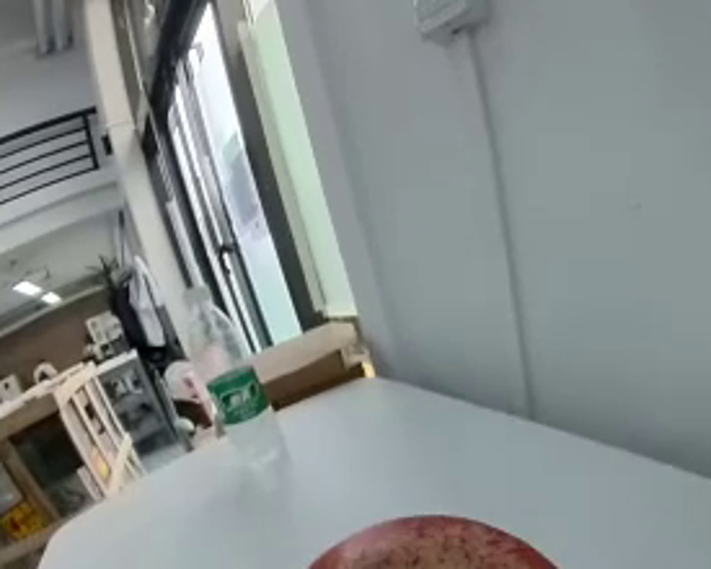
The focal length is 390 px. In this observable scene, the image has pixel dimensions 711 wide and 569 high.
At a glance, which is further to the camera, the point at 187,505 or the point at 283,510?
the point at 187,505

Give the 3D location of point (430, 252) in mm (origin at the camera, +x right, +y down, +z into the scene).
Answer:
(110, -51, 599)

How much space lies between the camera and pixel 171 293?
370.6cm

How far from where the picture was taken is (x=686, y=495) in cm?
18.8

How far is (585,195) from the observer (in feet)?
1.244

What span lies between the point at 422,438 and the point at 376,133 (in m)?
0.469

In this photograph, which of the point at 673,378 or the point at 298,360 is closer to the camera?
the point at 673,378

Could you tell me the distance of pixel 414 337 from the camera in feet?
2.213

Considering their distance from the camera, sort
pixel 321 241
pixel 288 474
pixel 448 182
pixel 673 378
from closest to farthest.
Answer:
pixel 673 378
pixel 288 474
pixel 448 182
pixel 321 241

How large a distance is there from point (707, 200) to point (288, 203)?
1.507 meters

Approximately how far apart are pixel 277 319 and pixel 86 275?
3.507 metres

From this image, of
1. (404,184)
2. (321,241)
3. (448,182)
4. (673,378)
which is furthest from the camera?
(321,241)

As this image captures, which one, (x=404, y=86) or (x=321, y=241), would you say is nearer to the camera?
(x=404, y=86)

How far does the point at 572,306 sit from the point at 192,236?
9.805 ft

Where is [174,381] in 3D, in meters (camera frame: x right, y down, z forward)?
(-1.448, 0.684, 2.980)

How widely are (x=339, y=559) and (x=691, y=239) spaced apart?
1.290 feet

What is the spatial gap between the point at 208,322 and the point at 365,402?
25.7 cm

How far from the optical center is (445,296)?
23.36 inches

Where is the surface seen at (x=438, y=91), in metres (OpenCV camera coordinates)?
(0.099, -0.256, 0.519)

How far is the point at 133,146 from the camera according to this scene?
367.3 cm

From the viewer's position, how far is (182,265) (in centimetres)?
378.6

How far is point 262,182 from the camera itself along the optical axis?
1648 mm

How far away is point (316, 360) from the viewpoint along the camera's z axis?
71.8 centimetres
